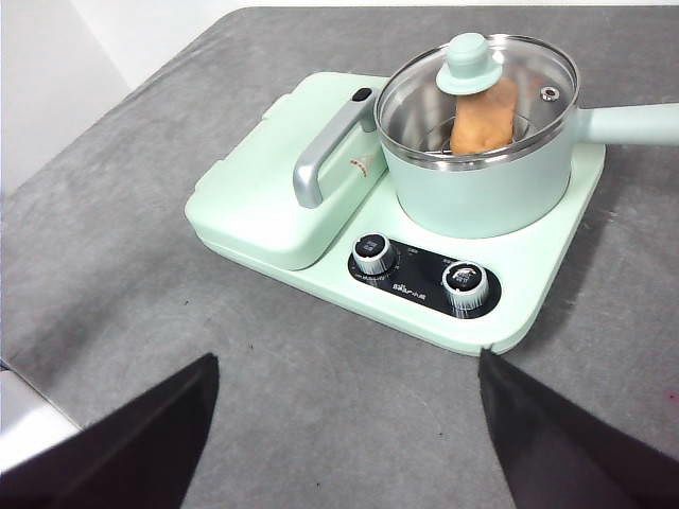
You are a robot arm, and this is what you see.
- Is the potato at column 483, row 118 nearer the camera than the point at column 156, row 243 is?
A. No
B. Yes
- B. Yes
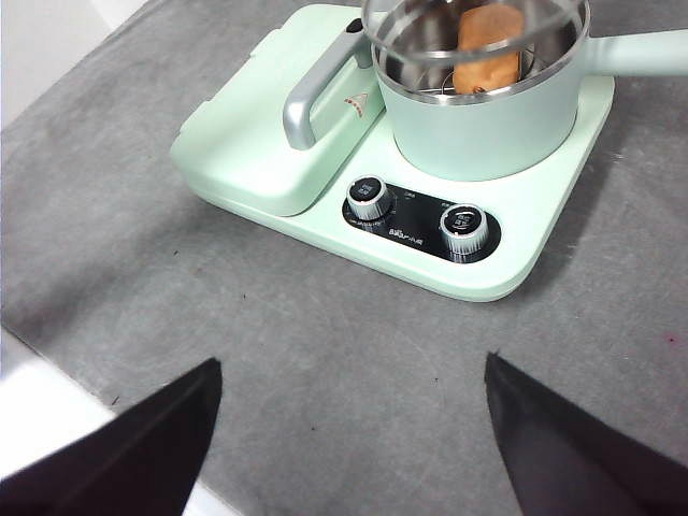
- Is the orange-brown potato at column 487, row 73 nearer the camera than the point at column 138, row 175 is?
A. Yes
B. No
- A. Yes
